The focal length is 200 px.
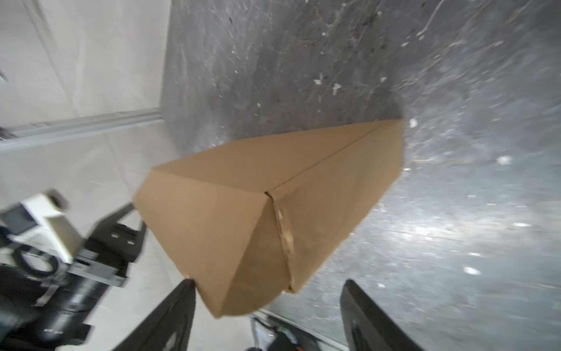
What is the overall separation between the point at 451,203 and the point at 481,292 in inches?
3.16

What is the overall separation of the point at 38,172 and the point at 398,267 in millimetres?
889

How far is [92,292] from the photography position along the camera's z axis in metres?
0.265

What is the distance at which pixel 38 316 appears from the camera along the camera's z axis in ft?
0.815

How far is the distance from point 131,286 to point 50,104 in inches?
20.84

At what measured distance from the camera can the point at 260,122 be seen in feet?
1.057

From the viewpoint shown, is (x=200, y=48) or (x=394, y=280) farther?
(x=200, y=48)

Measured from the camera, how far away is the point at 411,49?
158mm

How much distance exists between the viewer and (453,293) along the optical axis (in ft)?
0.631

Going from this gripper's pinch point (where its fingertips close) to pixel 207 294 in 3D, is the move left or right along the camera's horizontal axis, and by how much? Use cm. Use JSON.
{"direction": "left", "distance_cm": 2.6}

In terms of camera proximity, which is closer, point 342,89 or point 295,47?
point 342,89

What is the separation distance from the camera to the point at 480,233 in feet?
0.534

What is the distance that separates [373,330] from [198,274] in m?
0.075

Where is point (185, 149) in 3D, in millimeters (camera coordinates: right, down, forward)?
(-265, -82, 633)

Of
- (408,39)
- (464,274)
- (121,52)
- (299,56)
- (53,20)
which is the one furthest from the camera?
(121,52)

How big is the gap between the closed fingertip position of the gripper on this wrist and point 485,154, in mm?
183

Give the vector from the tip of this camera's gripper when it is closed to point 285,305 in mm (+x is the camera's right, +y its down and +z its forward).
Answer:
(41, 239, 376)

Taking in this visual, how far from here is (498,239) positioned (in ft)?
0.513

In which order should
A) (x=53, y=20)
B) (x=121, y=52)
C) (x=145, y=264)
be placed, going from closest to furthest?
(x=53, y=20)
(x=121, y=52)
(x=145, y=264)

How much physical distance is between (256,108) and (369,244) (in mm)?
244

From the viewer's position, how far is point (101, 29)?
427 mm

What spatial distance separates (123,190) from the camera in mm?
657

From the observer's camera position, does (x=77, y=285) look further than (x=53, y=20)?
No

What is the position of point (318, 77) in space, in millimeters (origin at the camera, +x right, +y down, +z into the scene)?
(57, -105, 223)

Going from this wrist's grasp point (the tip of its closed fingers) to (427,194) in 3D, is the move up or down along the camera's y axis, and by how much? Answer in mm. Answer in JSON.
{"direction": "up", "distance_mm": 34}

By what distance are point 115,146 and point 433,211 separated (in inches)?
33.61

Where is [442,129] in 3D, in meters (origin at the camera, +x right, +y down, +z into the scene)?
(0.142, -0.036, 0.160)
